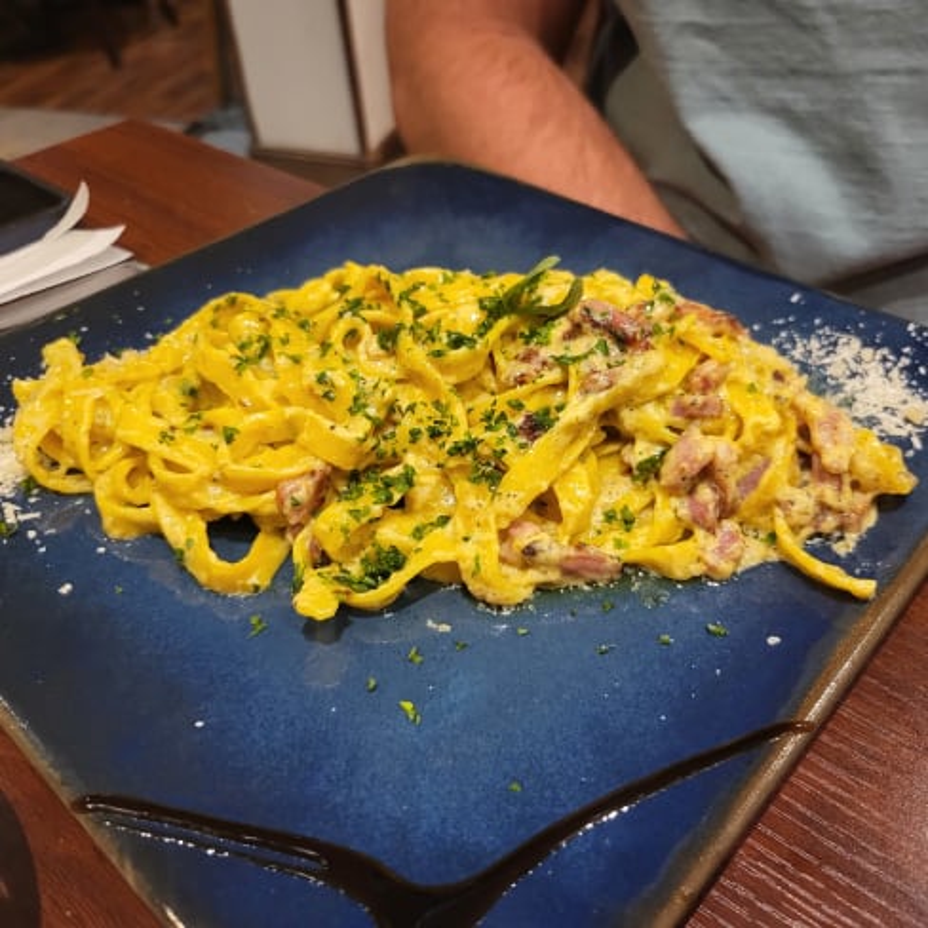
How far off is the surface at (434, 759) from the tagliatelle pasta at (455, 436)?
A: 9.8 centimetres
B: 19.3 centimetres
A
How far off is the surface at (752, 166) from the surface at (67, 683)?
A: 16.6 centimetres
B: 29.1 centimetres
B
Need the closer of the surface at (105, 468) and the surface at (434, 759) to the camera.
A: the surface at (434, 759)
B: the surface at (105, 468)
A
Estimate the distance from the camera to the tagliatelle pasta.
A: 71.3 centimetres
B: 40.7 centimetres
B
The surface at (67, 683) further away than the surface at (752, 166)?
A: Yes
B: No
B
